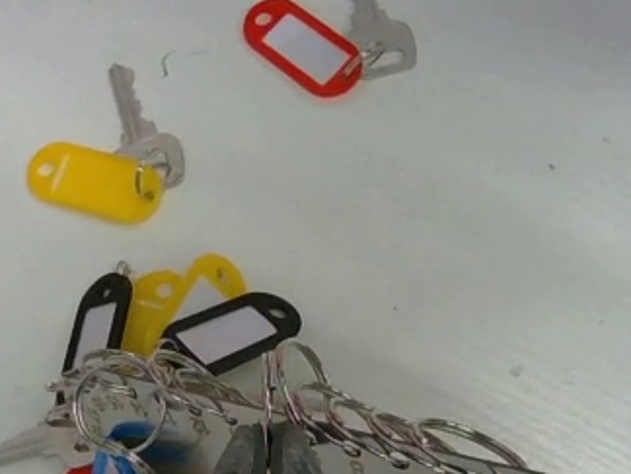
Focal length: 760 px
**Question:** In standard image coordinates, where y grows downward, which of the yellow-tagged key at [106, 186] or the yellow tag at [166, 295] has the smaller y value?
**Answer:** the yellow-tagged key

**Question:** Listing the yellow-tagged key at [106, 186] and the red-tagged key at [293, 39] by position from left to right, someone accidentally reversed the order. Which ended up first, the yellow-tagged key at [106, 186] or the red-tagged key at [293, 39]?
**Answer:** the red-tagged key

**Question:** If someone meant to list the yellow-tagged key at [106, 186] and the red-tagged key at [293, 39] from left to right but mistakenly went right to left, which would they name first, the red-tagged key at [293, 39] or the yellow-tagged key at [106, 186]?
**Answer:** the red-tagged key

**Question:** Would lifting the yellow tag at [166, 295] straight up in the picture leave it on the left side of the image?
**Answer:** yes

